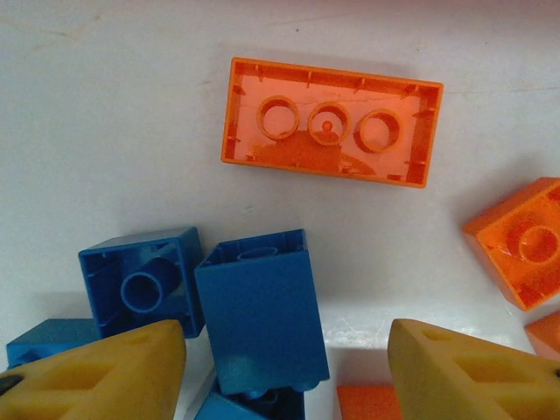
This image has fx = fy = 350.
Depth to the spot at (283, 92), please. [centimetres] Leave out the unit. 11.0
Would the upright blue brick seen at (261, 310) be farther from the viewpoint than the spot at (505, 361)? (yes/no) yes
distance from the spot at (234, 120) to the upright blue brick seen at (261, 310) in centimetres? Leave out the unit. 5.8
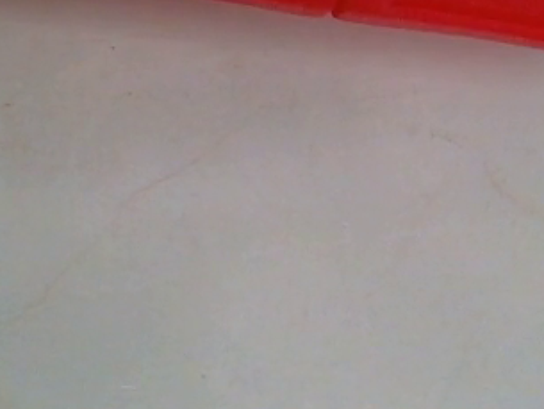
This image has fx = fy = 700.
Depth to the spot at (120, 263), please. [centimetres] Leave out the unit. 21.5
distance from the spot at (15, 190) to the spot at (18, 11) in centimetres? Leave out the unit. 5.3
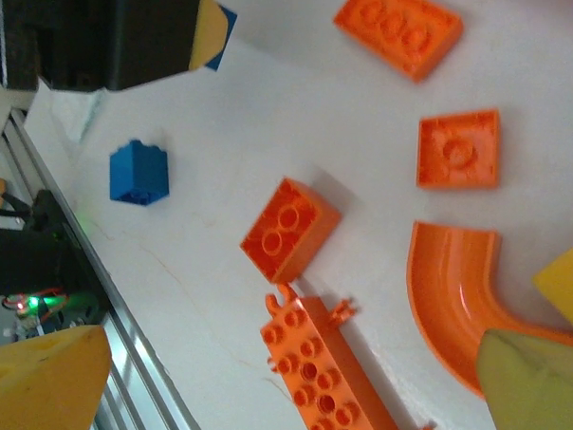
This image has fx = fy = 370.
Depth to the long studded plate seen at (328, 374), please. [centimetres] Leave out the unit. 16.7
distance from the long studded plate seen at (328, 374) to the flat brick seen at (397, 28) in centimetres? Leave out the unit. 16.9
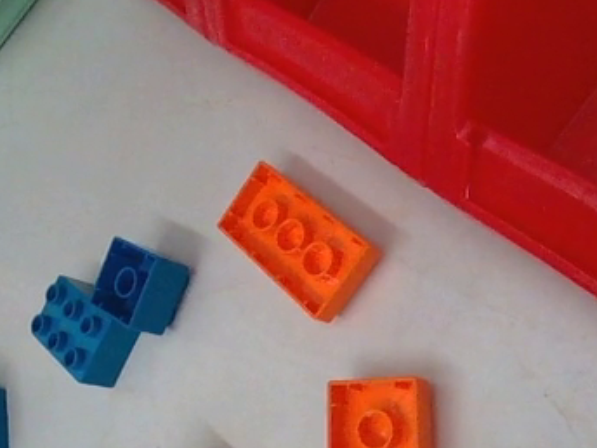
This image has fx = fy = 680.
Depth to the spot at (221, 389), please. [centimetres] Leave out the unit. 26.3
distance from the spot at (247, 115) to the spot at (108, 169) in centimetres? Leave out the unit. 9.0
